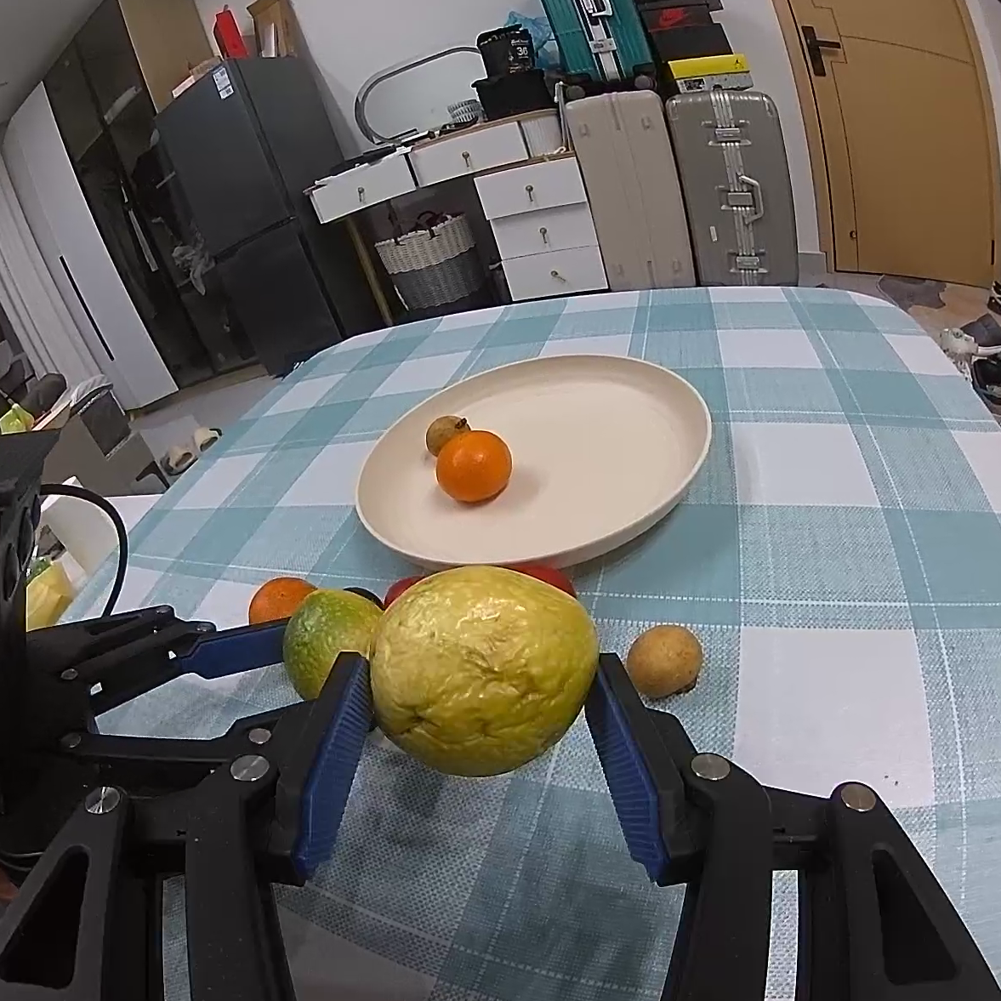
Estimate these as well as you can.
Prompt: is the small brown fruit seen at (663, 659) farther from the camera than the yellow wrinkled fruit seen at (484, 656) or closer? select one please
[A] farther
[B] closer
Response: [A] farther

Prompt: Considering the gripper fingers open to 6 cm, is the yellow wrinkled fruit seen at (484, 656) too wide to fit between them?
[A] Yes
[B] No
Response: [B] No

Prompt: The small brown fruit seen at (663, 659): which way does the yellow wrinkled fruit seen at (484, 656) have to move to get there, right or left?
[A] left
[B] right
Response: [B] right

